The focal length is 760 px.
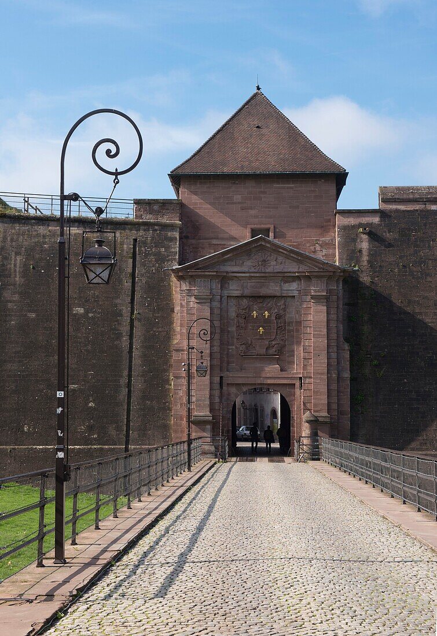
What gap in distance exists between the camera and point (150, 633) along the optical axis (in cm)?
638

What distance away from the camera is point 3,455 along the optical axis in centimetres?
3369

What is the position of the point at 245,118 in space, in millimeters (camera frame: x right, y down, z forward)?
(1407, -10345, 39531)

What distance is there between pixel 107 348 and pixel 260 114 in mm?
14808

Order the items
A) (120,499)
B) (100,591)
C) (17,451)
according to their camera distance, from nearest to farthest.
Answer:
(100,591) → (120,499) → (17,451)

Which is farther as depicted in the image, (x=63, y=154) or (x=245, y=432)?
(x=245, y=432)

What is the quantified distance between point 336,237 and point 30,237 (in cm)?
1433

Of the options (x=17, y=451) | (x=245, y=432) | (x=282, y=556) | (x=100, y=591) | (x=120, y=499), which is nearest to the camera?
(x=100, y=591)

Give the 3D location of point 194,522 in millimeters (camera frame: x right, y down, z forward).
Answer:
(-408, 3516, 13133)

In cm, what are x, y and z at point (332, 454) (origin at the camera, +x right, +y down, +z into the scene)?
(414, 497, 2772)

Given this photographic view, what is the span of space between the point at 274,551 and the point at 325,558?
813mm

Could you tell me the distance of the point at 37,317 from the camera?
1371 inches

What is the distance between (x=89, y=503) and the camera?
11.8m

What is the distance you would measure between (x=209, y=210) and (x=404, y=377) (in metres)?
12.1

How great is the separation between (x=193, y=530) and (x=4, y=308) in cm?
2492

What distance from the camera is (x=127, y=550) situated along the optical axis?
1039cm

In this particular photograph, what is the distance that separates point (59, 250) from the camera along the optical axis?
10727 millimetres

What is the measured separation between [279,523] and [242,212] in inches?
1005

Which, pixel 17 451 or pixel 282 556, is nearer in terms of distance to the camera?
pixel 282 556

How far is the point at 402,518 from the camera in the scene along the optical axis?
1336 cm

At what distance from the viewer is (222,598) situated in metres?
7.53

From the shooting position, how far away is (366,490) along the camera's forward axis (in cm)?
1834

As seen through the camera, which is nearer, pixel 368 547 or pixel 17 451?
pixel 368 547
